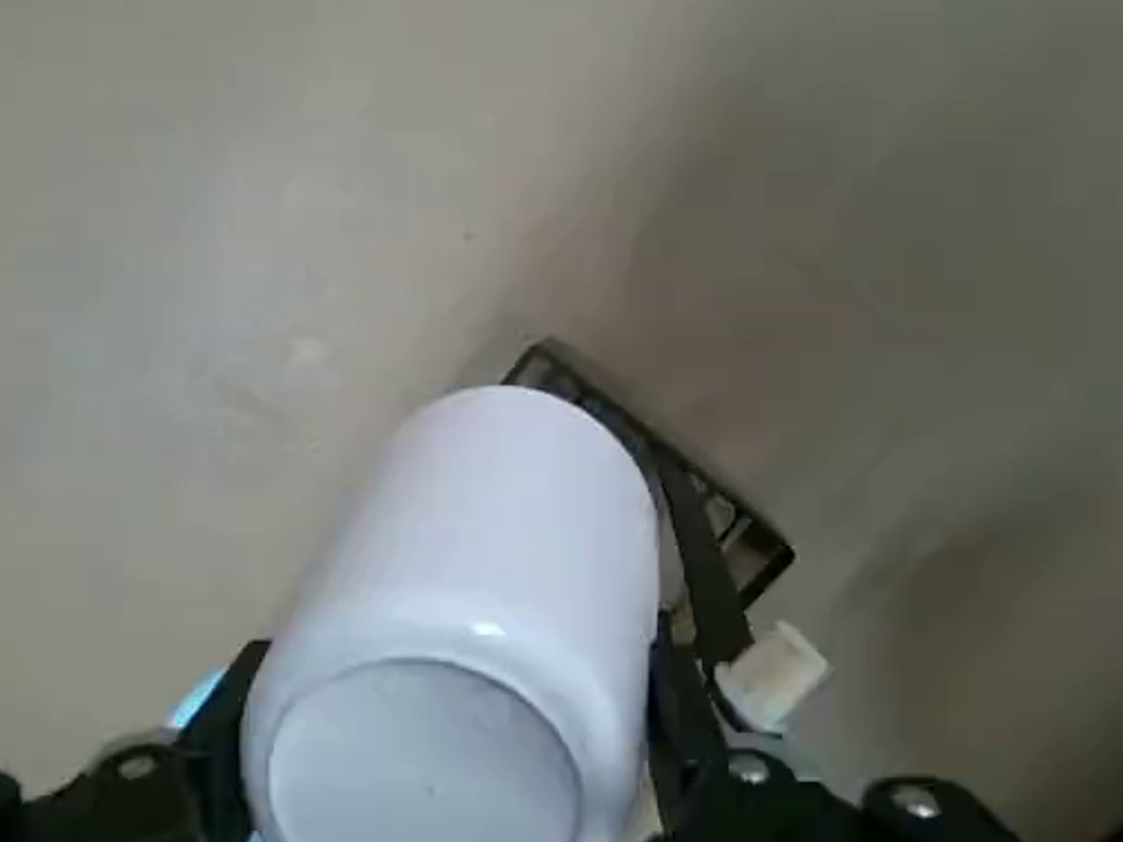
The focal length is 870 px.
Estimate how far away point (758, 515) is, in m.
0.347
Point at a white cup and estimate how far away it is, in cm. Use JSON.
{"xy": [442, 729], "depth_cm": 11.6}
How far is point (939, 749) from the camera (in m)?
0.368
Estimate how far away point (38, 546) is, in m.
0.360
